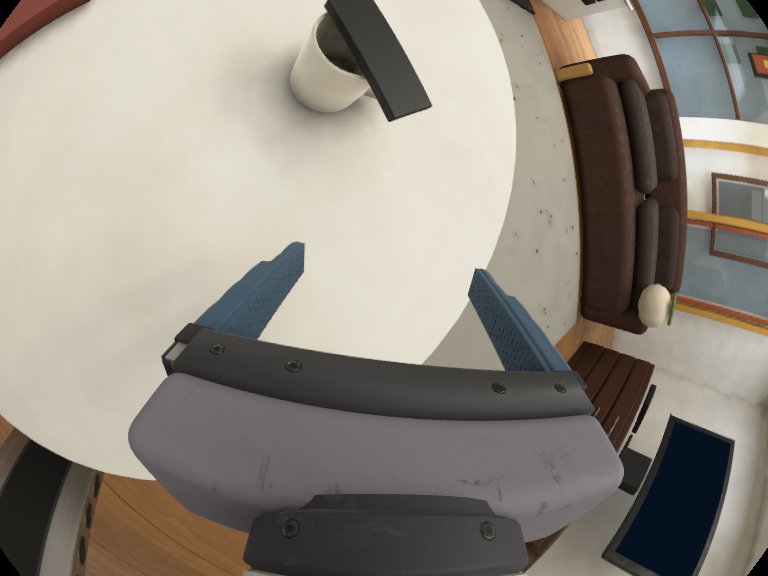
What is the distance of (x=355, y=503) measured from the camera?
0.121 feet

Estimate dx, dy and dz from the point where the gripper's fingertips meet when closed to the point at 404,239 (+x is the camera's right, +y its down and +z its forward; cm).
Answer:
(2.3, -5.0, 15.6)

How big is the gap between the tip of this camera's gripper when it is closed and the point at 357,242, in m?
0.135

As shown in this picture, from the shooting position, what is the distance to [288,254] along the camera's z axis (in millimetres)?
174

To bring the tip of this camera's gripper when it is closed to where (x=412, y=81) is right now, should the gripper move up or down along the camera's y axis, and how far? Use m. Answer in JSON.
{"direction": "up", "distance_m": 0.175}

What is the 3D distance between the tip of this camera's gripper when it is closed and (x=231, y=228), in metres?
0.175

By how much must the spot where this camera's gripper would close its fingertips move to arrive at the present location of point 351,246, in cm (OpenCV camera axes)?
(-4.3, -3.5, 12.0)

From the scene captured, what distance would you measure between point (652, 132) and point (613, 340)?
289.5cm

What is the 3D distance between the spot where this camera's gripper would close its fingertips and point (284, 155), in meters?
0.181

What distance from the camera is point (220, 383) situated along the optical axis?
2.40 inches

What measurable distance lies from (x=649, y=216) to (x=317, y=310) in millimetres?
2103

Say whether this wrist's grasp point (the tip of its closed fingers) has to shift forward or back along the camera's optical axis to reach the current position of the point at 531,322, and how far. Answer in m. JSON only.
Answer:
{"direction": "back", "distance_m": 0.072}

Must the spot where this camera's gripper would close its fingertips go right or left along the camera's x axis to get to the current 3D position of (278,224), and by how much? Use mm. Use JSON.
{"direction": "left", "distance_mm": 117}

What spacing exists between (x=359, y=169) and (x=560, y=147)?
1686 mm

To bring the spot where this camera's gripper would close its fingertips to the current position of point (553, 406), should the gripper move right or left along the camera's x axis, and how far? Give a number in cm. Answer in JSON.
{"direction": "right", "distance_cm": 4.6}

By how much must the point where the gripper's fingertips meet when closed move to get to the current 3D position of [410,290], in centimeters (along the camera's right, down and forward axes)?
(3.3, 1.7, 17.7)

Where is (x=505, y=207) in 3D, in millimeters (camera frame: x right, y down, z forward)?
(220, -146, 459)

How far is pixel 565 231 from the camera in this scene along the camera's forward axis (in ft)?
4.876

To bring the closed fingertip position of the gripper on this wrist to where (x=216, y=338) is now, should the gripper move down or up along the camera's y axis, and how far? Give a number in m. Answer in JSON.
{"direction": "down", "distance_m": 0.029}

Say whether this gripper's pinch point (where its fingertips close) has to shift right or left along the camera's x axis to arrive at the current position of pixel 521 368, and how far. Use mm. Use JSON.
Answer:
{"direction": "right", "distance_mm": 62}
